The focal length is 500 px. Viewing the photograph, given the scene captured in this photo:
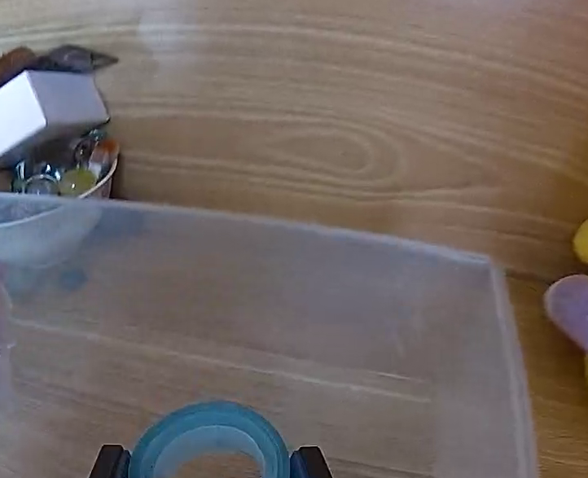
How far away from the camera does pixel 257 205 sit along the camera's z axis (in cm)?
32.2

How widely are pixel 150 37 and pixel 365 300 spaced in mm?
196

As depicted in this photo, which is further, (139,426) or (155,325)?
(155,325)

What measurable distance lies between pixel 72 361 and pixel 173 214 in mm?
94

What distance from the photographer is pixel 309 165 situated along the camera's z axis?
0.303m

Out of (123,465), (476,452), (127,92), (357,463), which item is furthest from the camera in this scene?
(127,92)

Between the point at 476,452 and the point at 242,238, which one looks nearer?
the point at 476,452

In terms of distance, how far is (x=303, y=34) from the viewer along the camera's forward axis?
0.861 feet

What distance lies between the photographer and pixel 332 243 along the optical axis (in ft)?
0.645

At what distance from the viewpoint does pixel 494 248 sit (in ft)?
1.004

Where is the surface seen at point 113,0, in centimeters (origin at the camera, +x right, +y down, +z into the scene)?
(-9.9, -14.8, 26.4)

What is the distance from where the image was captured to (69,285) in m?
0.241

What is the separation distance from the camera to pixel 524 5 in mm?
226

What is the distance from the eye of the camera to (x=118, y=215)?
206 mm

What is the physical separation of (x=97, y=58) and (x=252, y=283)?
0.573 ft

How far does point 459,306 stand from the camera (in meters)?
0.201

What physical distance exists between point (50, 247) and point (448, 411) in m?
0.206

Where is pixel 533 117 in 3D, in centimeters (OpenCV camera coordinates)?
(13.7, -7.3, 25.9)

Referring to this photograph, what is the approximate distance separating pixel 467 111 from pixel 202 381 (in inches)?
7.98

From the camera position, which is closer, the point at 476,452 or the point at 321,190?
the point at 476,452

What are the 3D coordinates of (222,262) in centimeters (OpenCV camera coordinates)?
(-3.0, 1.0, 21.2)

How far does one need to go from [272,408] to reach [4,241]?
0.165m

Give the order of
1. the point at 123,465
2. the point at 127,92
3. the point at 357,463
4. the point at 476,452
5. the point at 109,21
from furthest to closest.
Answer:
the point at 127,92, the point at 109,21, the point at 357,463, the point at 476,452, the point at 123,465
